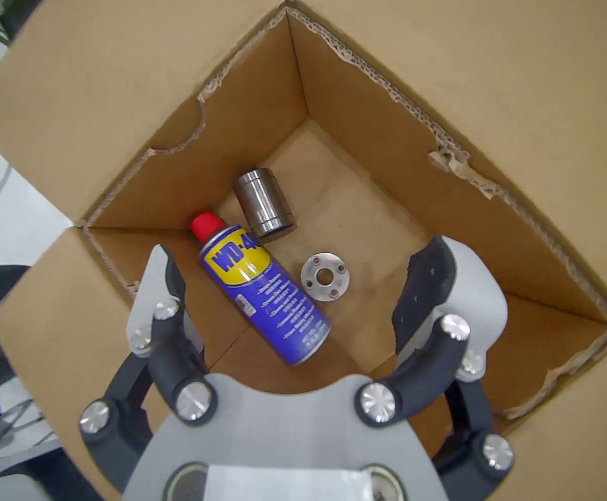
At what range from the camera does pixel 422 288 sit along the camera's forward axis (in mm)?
89

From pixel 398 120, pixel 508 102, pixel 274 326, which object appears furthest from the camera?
pixel 274 326

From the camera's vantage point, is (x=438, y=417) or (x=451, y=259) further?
(x=438, y=417)

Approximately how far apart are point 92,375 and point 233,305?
13.5 cm

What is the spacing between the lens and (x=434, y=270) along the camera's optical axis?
8.7cm

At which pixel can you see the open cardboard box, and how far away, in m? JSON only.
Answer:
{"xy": [388, 127], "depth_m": 0.170}

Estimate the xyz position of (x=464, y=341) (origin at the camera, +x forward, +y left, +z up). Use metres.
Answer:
(0.068, -0.044, -0.026)

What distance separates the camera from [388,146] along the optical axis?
0.192 meters

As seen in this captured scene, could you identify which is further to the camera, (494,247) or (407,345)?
(494,247)

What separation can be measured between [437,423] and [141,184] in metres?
0.291

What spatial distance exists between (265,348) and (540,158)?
0.269 metres

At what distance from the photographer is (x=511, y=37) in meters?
0.115

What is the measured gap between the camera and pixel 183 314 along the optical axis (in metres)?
0.084

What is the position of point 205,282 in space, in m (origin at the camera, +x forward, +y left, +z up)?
(0.268, 0.110, -0.036)

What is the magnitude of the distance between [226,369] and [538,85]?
280mm

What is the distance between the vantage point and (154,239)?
24.3 centimetres

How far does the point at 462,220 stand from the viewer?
19.6 cm

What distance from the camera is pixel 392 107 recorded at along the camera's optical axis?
5.82 inches
